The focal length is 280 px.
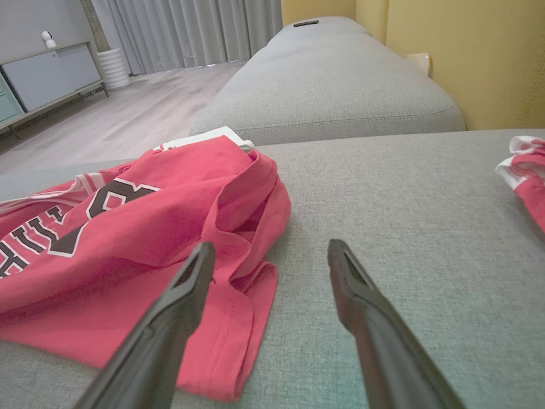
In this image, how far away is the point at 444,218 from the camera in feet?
0.656

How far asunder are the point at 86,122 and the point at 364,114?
7.536 ft

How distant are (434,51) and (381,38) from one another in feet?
2.491

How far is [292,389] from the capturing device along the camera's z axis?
0.122 metres

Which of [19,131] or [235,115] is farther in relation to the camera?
[19,131]

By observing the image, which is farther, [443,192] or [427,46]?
[427,46]

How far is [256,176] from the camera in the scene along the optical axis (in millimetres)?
175

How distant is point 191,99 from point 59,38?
1.631 metres

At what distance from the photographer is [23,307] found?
0.168 metres

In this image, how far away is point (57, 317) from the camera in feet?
0.530

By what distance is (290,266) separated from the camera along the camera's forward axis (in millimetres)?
178

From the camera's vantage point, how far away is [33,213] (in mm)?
253

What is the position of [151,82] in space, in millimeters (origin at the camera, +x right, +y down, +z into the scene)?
(-1311, -1321, 3105)

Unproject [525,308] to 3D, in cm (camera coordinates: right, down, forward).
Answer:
(13.2, 5.4, 13.9)

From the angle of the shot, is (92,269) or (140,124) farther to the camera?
(140,124)

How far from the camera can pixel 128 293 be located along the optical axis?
0.551 feet

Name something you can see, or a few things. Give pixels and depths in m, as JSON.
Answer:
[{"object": "yellow backrest", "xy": [528, 62], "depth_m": 0.415}]

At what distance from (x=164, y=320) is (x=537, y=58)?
0.577m
